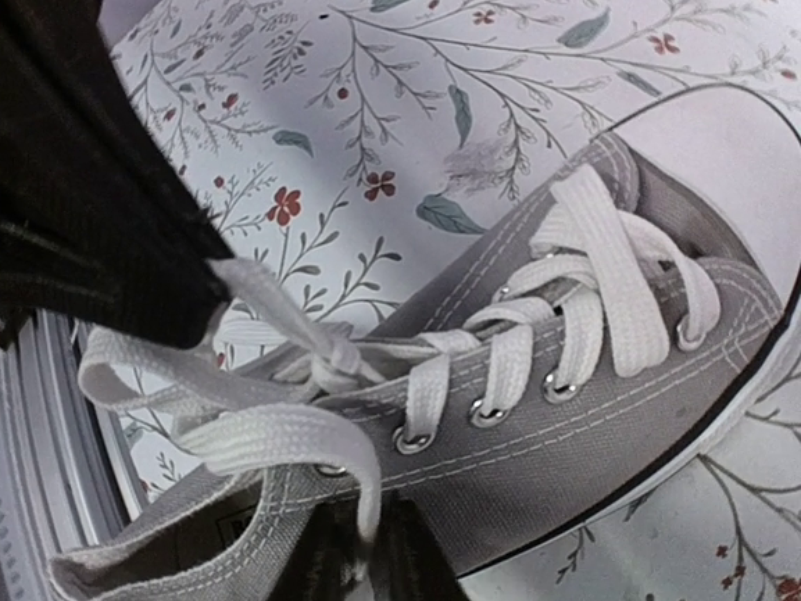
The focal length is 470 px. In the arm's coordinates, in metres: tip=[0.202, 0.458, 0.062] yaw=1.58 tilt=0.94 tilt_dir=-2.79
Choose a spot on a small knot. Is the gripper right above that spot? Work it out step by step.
Small knot: pixel (336, 360)
Where the gripper would land: (365, 520)
Error right in the picture ≈ 0.008 m (measured in the arm's xy plane; from this camera angle, the point appears left of the landing spot)
Error up in the picture ≈ 0.030 m
Picture right, in the arm's axes = (cos(yaw), sin(yaw)) = (cos(1.58), sin(1.58)) = (-0.009, 1.000)
Picture up, in the arm's axes = (-sin(yaw), cos(yaw)) = (-1.000, -0.009)
Move = error right × picture right + error up × picture up = 0.008 × (-0.009, 1.000) + 0.030 × (-1.000, -0.009) = (-0.030, 0.008) m
Target = tip + move = (0.202, 0.458) + (-0.030, 0.008) = (0.172, 0.466) m
Length of the move = √((-0.030)² + 0.008²) = 0.031 m
Lined up (within 0.02 m)? 0.031 ≥ 0.02, so no
